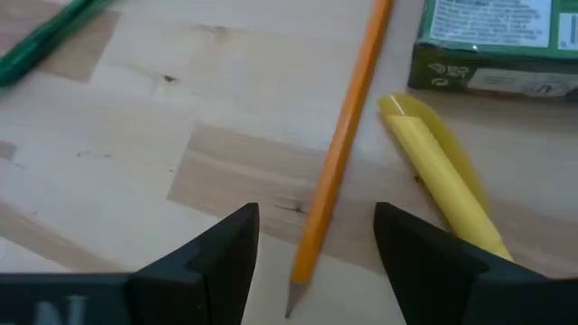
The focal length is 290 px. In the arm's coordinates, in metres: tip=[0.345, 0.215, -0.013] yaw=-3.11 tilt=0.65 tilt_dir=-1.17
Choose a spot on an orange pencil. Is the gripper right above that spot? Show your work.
Orange pencil: at (341, 143)
Going straight down, the gripper lands at: (320, 213)
Gap right in the image ≈ 0.009 m
Gap up in the image ≈ 0.027 m
Image right, in the arm's axes = (cos(yaw), sin(yaw)) = (cos(-3.11), sin(-3.11)) = (-1.000, -0.032)
Image up, in the arm's axes = (-sin(yaw), cos(yaw)) = (0.032, -1.000)
Move = gap right * image right + gap up * image up = 0.009 * (-1.000, -0.032) + 0.027 * (0.032, -1.000) = (-0.008, -0.027) m
Target = tip + move = (0.345, 0.215) + (-0.008, -0.027) = (0.337, 0.188) m
Distance to move = sqrt((-0.008)^2 + (-0.027)^2) = 0.028 m
Lined up (within 0.02 m)? 0.028 >= 0.02, so no
